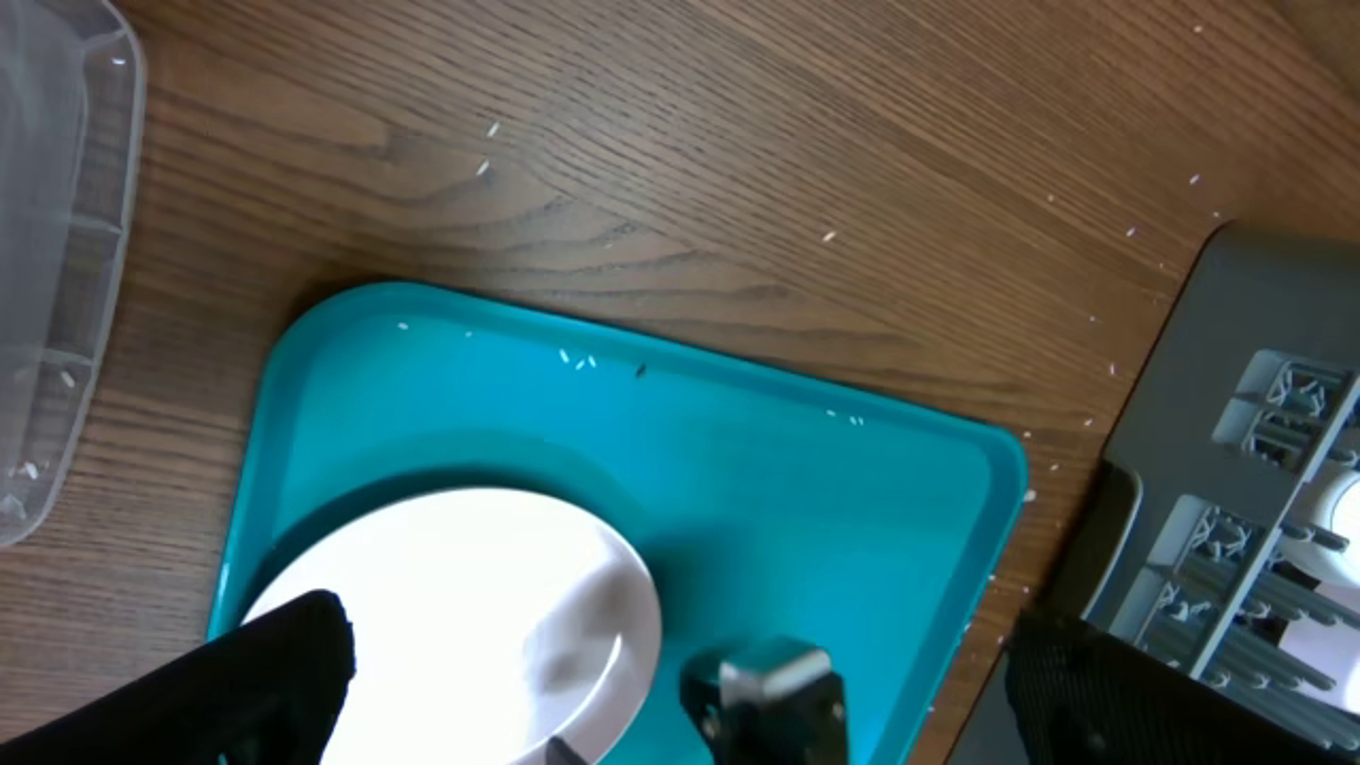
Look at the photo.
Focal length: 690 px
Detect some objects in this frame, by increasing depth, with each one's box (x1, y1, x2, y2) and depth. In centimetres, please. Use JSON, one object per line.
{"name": "clear plastic container", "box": [0, 0, 144, 544], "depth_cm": 20.9}
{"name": "white plate", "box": [246, 489, 661, 765], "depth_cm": 31.2}
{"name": "teal tray", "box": [210, 283, 1026, 765], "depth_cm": 36.1}
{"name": "dark gray dish rack", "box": [952, 225, 1360, 763], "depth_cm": 39.6}

